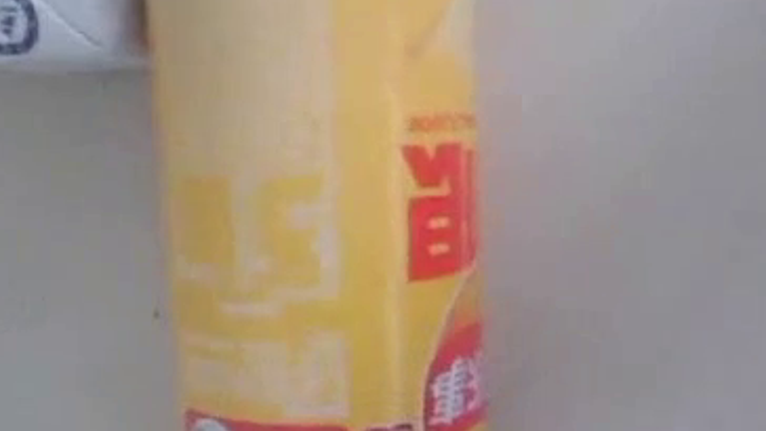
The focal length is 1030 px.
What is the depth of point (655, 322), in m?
0.25
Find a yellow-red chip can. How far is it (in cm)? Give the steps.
Position in the image: (327, 247)
Edge pixels: (169, 238), (480, 226)
Span in pixels = √((480 − 169)² + (238 − 226)²) = 311 px
Physical span ≈ 6.0 cm
Distance from the camera = focal length × physical span ÷ span in pixels = 1030 × 6.0 ÷ 311 = 19.9 cm
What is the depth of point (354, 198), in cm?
18.2
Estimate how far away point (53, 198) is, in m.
0.26
